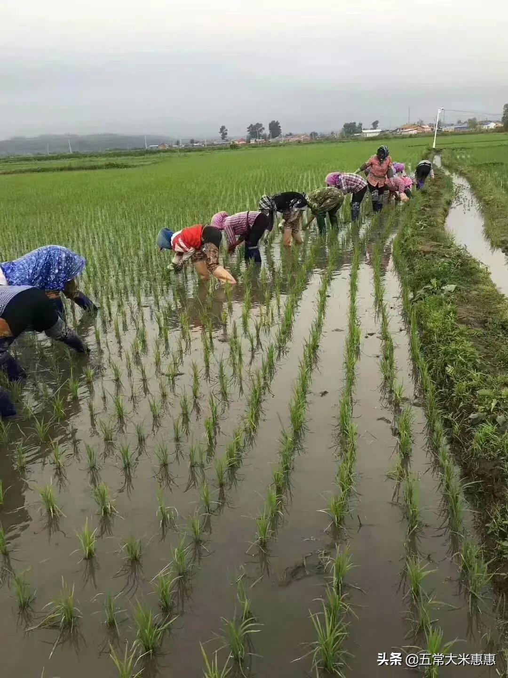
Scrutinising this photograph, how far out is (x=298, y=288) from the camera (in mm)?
5133

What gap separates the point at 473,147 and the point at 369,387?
23159 mm

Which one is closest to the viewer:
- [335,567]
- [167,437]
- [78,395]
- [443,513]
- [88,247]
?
[335,567]

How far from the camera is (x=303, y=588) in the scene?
72.4 inches

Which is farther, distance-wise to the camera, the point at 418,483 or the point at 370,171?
the point at 370,171

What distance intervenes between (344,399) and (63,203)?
11.1 m

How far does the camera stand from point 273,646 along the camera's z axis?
1638 millimetres

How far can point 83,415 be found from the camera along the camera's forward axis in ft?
10.1

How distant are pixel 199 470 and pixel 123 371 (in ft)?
4.62

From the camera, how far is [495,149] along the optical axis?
19.6 m

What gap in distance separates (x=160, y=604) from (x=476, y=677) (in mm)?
1096

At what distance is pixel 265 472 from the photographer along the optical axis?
8.14 ft

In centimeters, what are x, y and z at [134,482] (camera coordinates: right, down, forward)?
(-61, 74, 246)

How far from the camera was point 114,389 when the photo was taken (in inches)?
134

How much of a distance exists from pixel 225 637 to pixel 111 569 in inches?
22.7

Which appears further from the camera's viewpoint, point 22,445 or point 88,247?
point 88,247

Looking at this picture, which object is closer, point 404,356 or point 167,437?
point 167,437

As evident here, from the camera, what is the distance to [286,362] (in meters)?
3.64

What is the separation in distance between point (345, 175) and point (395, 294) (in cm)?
356

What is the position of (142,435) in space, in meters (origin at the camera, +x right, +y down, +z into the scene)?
(-0.65, 0.57, 2.80)

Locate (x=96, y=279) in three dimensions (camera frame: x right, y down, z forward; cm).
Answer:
(-189, -71, 574)

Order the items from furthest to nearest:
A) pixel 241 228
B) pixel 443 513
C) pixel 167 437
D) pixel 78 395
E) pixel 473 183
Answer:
pixel 473 183 > pixel 241 228 > pixel 78 395 > pixel 167 437 > pixel 443 513

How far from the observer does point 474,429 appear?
2605 millimetres
